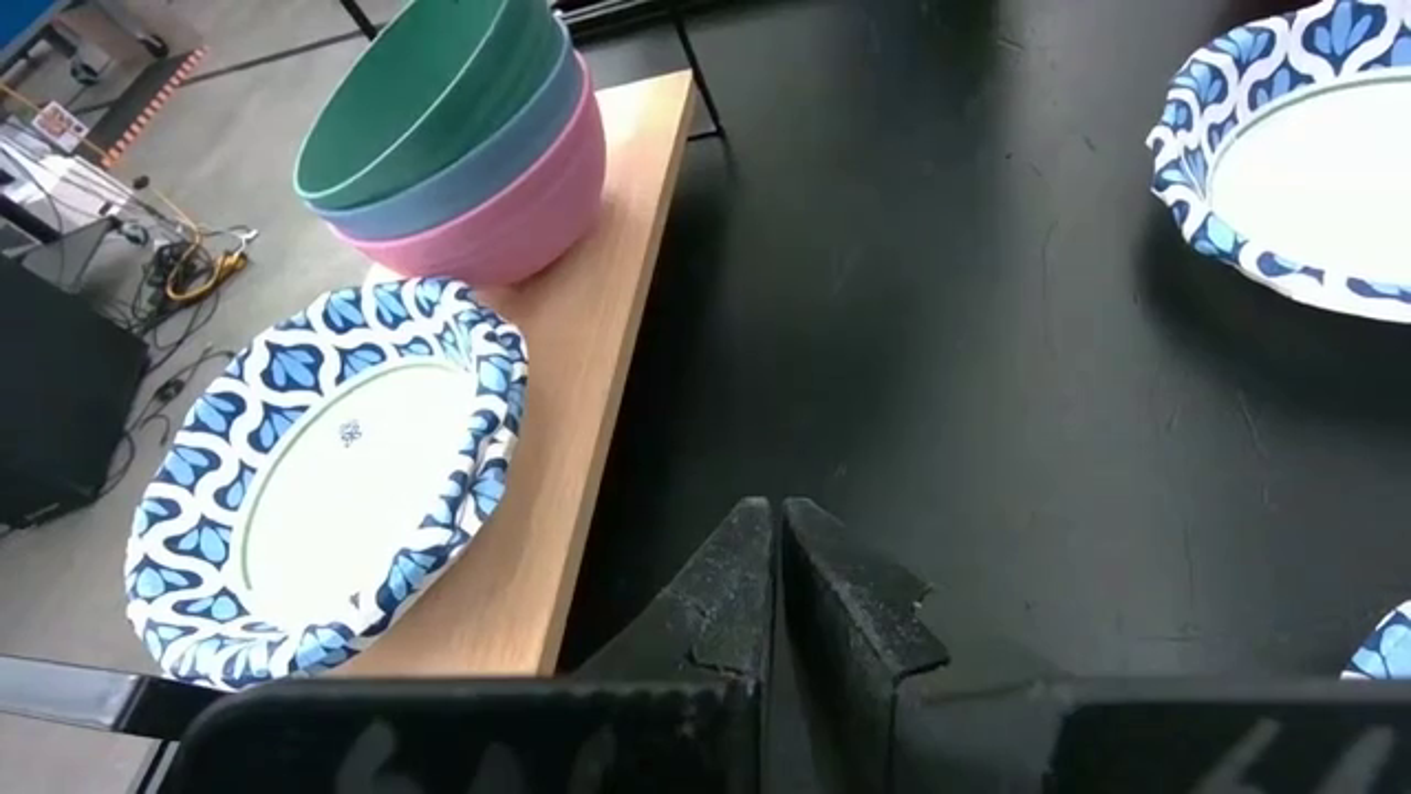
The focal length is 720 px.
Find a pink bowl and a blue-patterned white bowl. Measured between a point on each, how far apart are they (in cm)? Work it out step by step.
Pink bowl: at (492, 245), depth ≈ 32.8 cm
Blue-patterned white bowl: at (331, 477), depth ≈ 34.5 cm
Difference across the image ≈ 13.7 cm
Depth difference = 34.5 − 32.8 = 1.7 cm
Straight-line distance = √(difference across the image² + depth difference²) = √(13.7² + 1.7²) = 13.8 cm
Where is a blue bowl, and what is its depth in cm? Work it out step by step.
Position in the image: (437, 199)
Edge pixels: (351, 237), (579, 71)
Span in pixels = √((579 − 351)² + (237 − 71)²) = 282 px
True span ≈ 12.5 cm
Distance from the camera = focal length × true span ÷ span in pixels = 720 × 12.5 ÷ 282 = 31.9 cm
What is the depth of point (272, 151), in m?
2.93
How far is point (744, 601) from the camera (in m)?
0.07
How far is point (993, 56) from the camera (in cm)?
42.5
